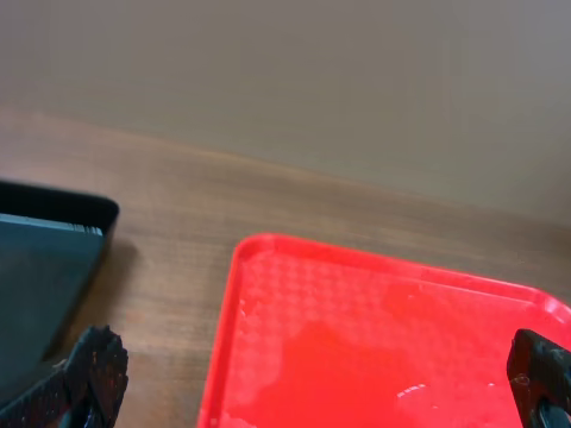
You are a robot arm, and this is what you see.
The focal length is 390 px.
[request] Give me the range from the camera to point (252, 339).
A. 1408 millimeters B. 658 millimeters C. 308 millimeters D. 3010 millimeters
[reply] C. 308 millimeters
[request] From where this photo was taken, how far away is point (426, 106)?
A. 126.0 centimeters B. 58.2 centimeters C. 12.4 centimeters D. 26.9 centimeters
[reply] B. 58.2 centimeters
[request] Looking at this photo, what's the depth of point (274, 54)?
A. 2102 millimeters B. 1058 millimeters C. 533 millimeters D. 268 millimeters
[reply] C. 533 millimeters
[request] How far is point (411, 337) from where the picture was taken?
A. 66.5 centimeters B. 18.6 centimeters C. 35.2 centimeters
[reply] C. 35.2 centimeters
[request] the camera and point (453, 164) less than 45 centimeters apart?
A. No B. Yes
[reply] A. No
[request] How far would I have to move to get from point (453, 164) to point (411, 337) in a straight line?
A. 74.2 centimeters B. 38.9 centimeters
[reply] B. 38.9 centimeters
